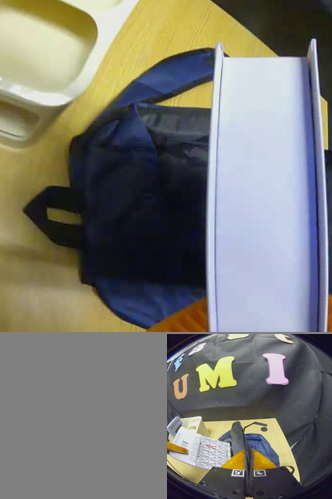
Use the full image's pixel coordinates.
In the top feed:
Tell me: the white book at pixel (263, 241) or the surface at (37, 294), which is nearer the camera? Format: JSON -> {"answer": "white book at pixel (263, 241)"}
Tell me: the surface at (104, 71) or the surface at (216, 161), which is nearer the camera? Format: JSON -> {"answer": "surface at (216, 161)"}
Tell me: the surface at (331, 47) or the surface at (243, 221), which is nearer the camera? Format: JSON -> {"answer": "surface at (243, 221)"}
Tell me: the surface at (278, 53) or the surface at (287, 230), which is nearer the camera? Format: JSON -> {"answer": "surface at (287, 230)"}
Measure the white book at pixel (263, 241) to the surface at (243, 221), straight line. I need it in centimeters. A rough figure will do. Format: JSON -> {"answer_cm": 1}
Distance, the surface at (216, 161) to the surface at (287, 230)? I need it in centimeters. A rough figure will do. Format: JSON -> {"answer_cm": 3}
